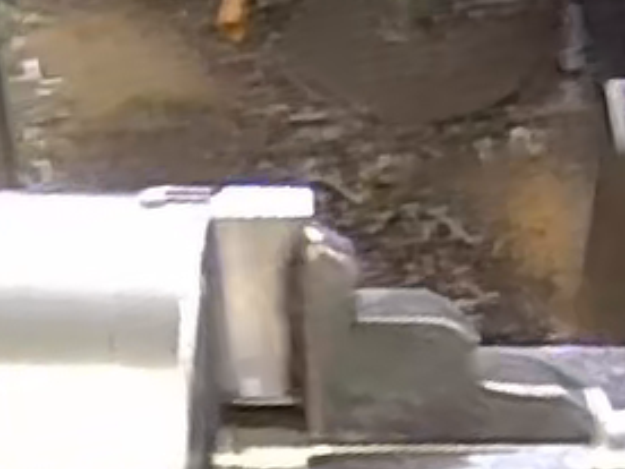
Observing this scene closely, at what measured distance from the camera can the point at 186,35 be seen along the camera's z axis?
2472 mm

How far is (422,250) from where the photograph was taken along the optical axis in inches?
82.21

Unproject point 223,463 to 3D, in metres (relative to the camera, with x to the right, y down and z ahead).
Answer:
(-0.032, 0.083, 0.568)

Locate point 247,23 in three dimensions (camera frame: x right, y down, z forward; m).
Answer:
(-0.101, -0.333, 2.469)

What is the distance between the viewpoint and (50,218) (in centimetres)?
56.3

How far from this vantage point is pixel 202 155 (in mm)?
2252

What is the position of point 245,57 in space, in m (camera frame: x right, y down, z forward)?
(-0.105, -0.279, 2.468)

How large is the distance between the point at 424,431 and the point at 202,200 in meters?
0.117

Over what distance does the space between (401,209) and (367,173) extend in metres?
0.093

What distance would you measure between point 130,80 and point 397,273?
615mm

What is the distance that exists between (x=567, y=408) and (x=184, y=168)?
1.747m

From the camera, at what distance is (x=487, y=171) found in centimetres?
217.0

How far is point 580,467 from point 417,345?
0.242ft

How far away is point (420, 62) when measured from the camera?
2.372 metres

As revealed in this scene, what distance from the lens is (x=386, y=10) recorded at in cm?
238.4

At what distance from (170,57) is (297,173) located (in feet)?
1.287

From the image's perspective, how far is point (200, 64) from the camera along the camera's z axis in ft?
8.100

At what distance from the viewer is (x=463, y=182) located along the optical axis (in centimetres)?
213.8
